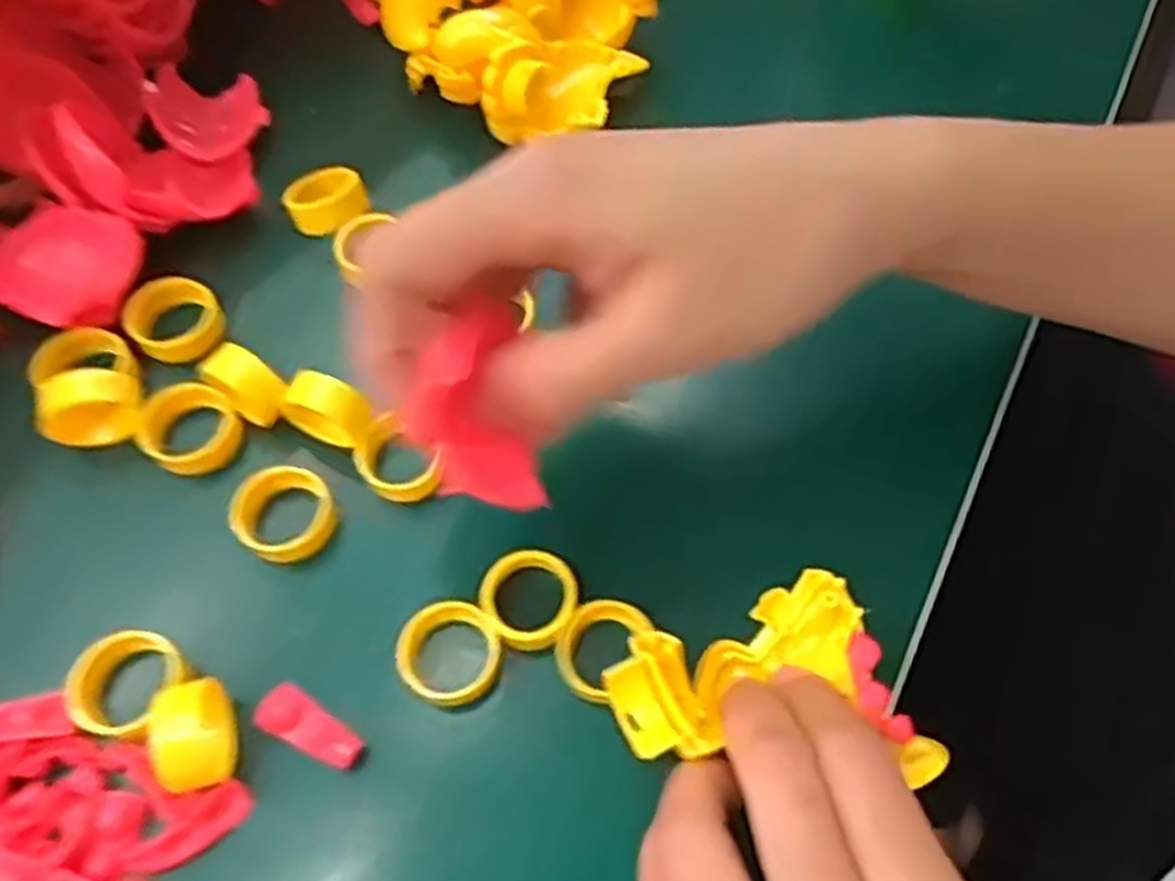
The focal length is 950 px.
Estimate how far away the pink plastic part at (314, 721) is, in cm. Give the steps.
Edges: (261, 698), (362, 756)
Real span ~ 3.0 cm
Span in pixels = sqrt((362 - 261)**2 + (756 - 698)**2) = 116 px
Distance from the camera = focal length * real span / span in pixels = 950 * 3.0 / 116 = 24.6 cm
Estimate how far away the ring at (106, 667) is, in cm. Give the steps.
Edges: (162, 635), (82, 731)
Real span ~ 3.2 cm
Span in pixels = sqrt((162 - 82)**2 + (731 - 635)**2) = 125 px
Distance from the camera = focal length * real span / span in pixels = 950 * 3.2 / 125 = 24.3 cm
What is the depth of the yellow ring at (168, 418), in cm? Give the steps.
Edges: (136, 431), (245, 431)
Real span ~ 3.3 cm
Span in pixels = 245 - 136 = 109 px
Distance from the camera = focal length * real span / span in pixels = 950 * 3.3 / 109 = 28.8 cm
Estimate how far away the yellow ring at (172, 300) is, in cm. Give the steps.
Edges: (120, 320), (226, 320)
Real span ~ 3.4 cm
Span in pixels = 226 - 120 = 106 px
Distance from the camera = focal length * real span / span in pixels = 950 * 3.4 / 106 = 30.5 cm
